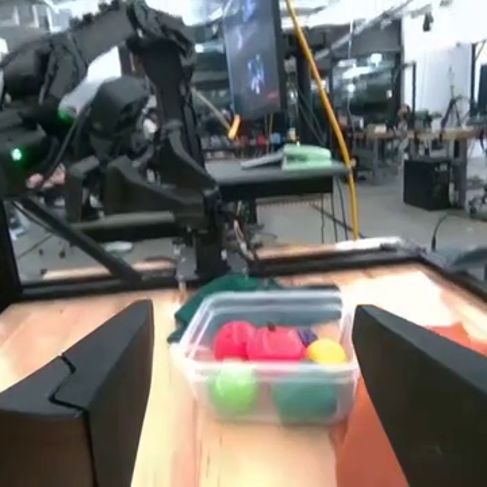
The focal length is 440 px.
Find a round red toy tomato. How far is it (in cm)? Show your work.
Position in the image: (276, 345)
Opposite edges: (249, 342), (302, 342)
Size in the image = 302 - 249 = 53 px
Actual size ≈ 5.1 cm
Distance from the camera = focal length * actual size / size in the image = 440 * 5.1 / 53 = 42.3 cm
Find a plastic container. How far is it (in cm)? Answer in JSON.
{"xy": [288, 392], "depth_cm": 37.5}
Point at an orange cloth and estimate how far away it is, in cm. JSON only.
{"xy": [367, 464], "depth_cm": 29.8}
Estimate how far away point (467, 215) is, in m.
4.187
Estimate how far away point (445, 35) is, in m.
4.629
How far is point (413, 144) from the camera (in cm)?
482.1
